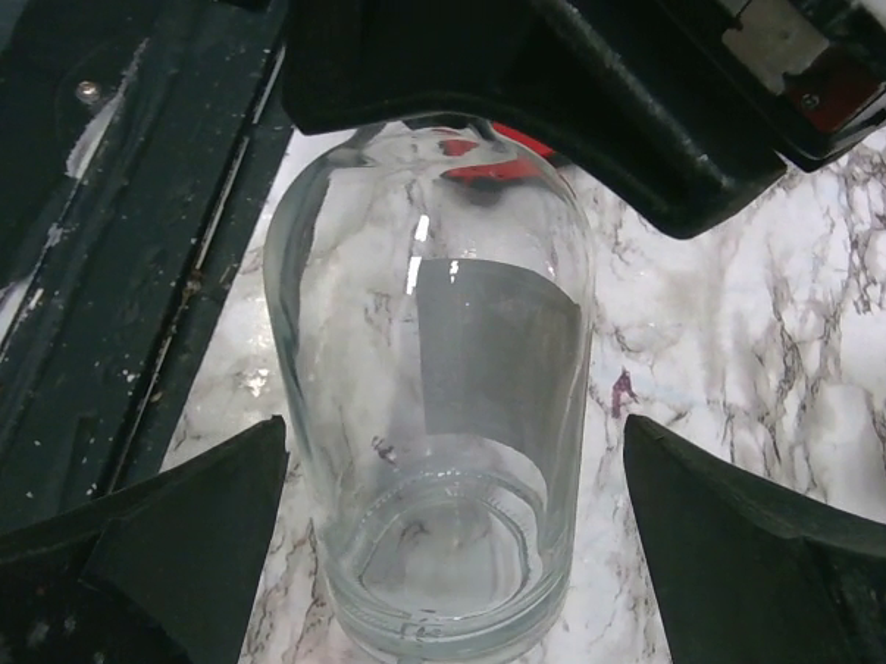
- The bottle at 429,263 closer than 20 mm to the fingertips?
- no
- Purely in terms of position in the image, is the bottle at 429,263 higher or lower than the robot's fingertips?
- higher
